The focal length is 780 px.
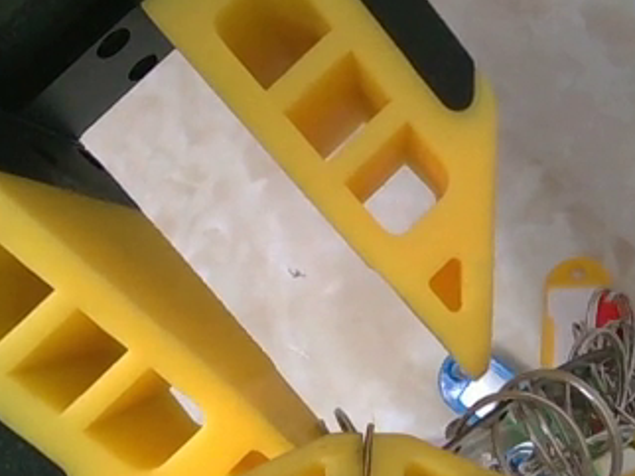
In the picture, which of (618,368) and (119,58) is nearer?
(119,58)

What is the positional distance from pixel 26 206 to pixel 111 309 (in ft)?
0.050

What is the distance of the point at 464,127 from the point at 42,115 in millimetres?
73

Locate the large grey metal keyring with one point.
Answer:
(563, 411)

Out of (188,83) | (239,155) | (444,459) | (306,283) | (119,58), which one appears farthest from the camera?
(188,83)

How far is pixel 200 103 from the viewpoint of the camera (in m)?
0.354

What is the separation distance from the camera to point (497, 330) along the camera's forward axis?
26.6cm

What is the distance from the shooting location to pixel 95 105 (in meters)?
0.140

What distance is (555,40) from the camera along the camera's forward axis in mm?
307

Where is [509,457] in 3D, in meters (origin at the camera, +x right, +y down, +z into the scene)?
(0.054, 0.061, 0.217)

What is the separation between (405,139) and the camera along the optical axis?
0.323 feet

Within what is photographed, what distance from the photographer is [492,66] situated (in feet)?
1.023

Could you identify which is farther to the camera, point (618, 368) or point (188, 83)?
point (188, 83)

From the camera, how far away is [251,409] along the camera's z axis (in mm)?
97

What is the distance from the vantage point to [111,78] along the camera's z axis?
0.448 feet

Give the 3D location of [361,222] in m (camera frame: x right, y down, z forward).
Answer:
(0.005, -0.002, 0.095)

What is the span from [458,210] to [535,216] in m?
0.192

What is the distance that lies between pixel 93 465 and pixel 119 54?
6.9cm
